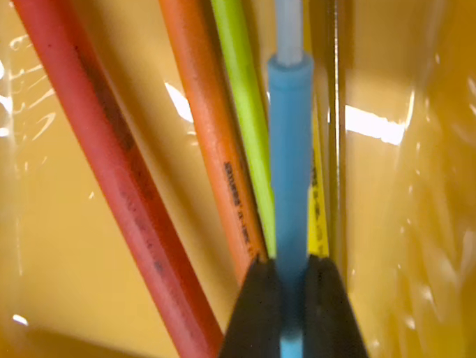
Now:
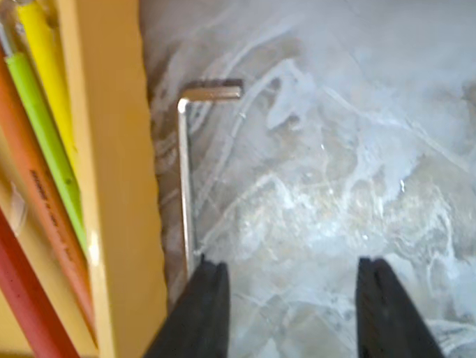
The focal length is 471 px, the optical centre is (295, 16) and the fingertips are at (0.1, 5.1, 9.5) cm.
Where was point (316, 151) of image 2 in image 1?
out of view
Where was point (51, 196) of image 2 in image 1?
[245, 202]
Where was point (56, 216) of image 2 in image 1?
[248, 228]
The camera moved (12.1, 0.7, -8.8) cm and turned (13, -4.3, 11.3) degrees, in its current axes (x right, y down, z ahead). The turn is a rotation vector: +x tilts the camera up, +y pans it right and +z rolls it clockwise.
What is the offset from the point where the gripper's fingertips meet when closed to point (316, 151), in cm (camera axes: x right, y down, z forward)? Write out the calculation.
In image 1: out of view, so can't triangulate
Depth: about 20.4 cm
Right of the camera: about 0.9 cm
Down from the camera: about 5.4 cm
From the fingertips = (right, down, depth) - fingertips = (0.9, 5.4, 20.4) - (0.1, 5.1, 9.5) = (0.8, 0.3, 10.9) cm
Between the fingers? no
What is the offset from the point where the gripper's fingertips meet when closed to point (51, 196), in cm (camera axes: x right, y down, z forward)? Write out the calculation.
In image 1: (245, 202)
Lens distortion: small
Corrected for the turn = (245, 202) rotated by (-13, 4.3, -11.3) degrees = (330, 343)
Shift in x = 330 - 51 = 279 px
Pixels from centre = 330 - 295 = 35 px
Depth = (focal length * move right - pixels from centre * move ahead) / shift = (471 * 12.1 - 35 * (-8.8)) / 279 = (5699.1 - (-308)) / 279 = 6007.1 / 279 = 21.5 cm
Right of the camera: about -11.2 cm
Down from the camera: about 7.7 cm
From the fingertips = (right, down, depth) - fingertips = (-11.2, 7.7, 21.5) - (0.1, 5.1, 9.5) = (-11.3, 2.6, 12.0) cm
Between the fingers? no
